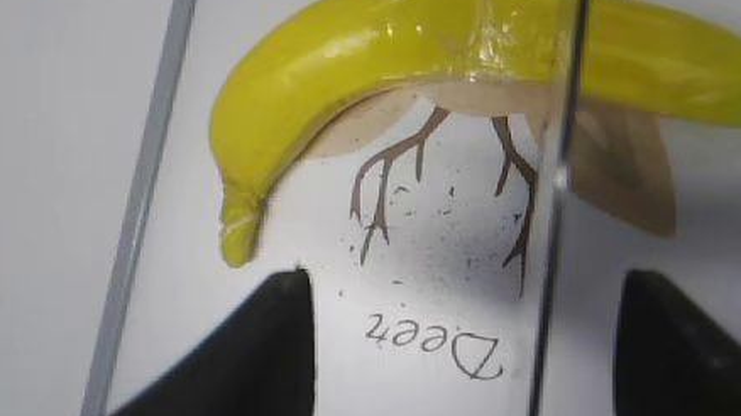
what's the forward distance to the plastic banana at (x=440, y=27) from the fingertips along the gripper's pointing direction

Around 141 millimeters to go.

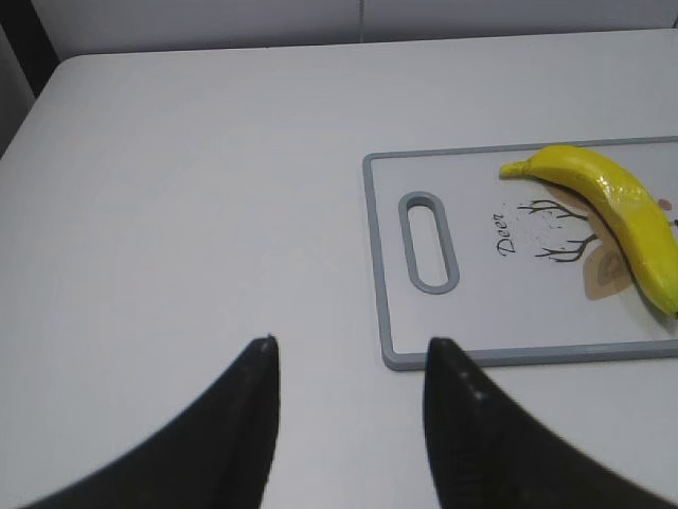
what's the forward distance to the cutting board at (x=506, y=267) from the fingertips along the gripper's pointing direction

Around 285 millimeters to go.

